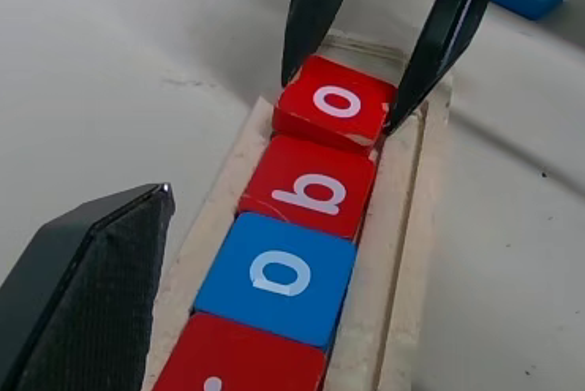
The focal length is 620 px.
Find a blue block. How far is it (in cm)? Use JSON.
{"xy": [277, 277], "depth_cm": 14.7}
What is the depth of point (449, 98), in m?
0.221
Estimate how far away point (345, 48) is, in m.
0.232
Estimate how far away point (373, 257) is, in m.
0.165
